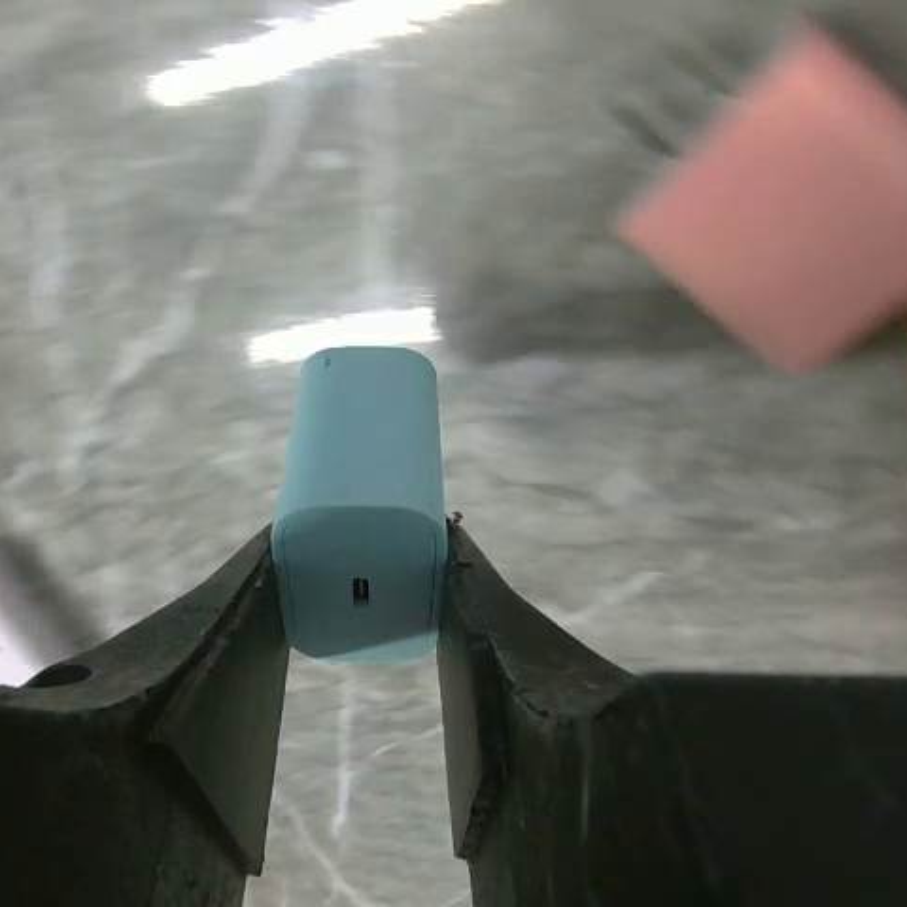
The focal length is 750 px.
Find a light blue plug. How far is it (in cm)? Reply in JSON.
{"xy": [361, 524], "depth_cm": 12.1}
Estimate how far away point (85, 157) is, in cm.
19.2
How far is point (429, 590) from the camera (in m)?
0.128
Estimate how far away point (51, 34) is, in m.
0.177
